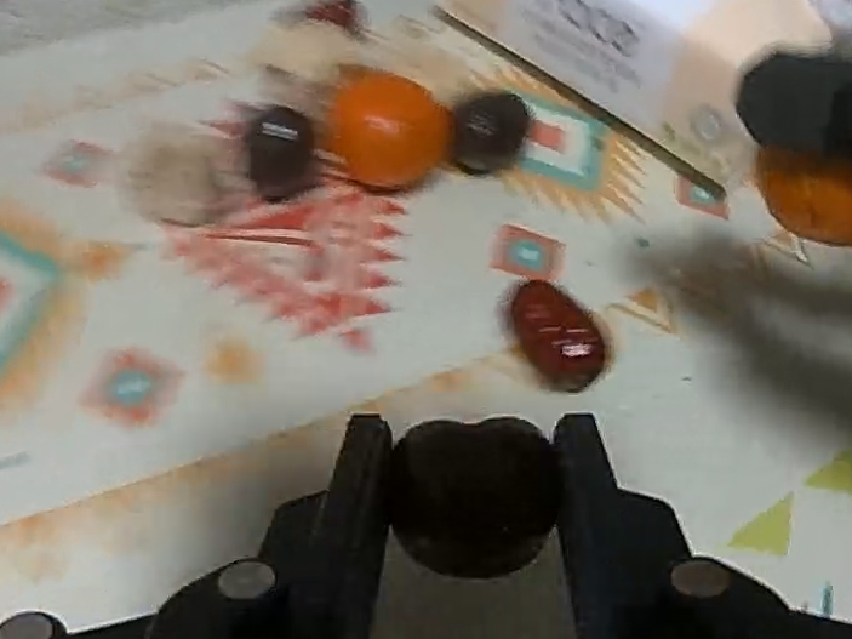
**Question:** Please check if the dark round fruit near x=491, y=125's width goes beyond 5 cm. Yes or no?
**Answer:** no

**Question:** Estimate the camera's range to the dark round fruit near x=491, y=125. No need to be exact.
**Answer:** 0.22 m

